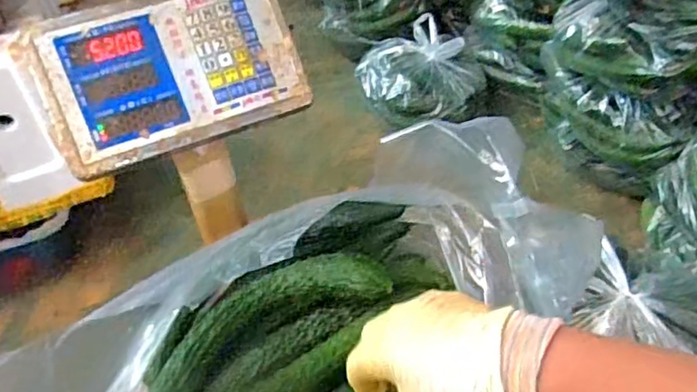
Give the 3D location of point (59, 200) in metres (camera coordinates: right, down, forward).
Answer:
(-0.530, 0.009, 1.117)

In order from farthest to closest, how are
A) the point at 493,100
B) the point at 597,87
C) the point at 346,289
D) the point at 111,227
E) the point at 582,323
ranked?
the point at 493,100 → the point at 111,227 → the point at 597,87 → the point at 582,323 → the point at 346,289

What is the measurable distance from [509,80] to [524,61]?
10.3cm

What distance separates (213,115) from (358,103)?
0.98 meters

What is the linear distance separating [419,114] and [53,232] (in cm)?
77.4

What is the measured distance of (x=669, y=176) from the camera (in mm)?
983

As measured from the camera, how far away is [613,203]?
3.799ft

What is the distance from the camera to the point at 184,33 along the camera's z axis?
1.926ft

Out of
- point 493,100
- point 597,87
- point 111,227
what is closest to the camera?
point 597,87

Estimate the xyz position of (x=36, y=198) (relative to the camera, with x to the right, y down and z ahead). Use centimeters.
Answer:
(-56.0, 0.6, 109.3)

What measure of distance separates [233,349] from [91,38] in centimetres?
31.8

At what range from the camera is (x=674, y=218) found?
0.97 meters

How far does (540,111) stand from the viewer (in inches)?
52.17

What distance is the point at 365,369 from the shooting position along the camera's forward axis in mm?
388

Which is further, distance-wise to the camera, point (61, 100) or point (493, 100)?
point (493, 100)

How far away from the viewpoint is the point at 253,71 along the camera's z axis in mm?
599

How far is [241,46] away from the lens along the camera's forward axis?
1.964 ft

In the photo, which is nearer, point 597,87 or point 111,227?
point 597,87

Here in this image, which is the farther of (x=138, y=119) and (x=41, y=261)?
(x=41, y=261)

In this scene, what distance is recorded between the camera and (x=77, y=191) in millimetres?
1123

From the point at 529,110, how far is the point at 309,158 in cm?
56.1

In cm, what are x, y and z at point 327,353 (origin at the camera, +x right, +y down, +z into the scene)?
(-1.7, 13.1, 49.3)

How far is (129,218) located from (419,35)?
782 millimetres
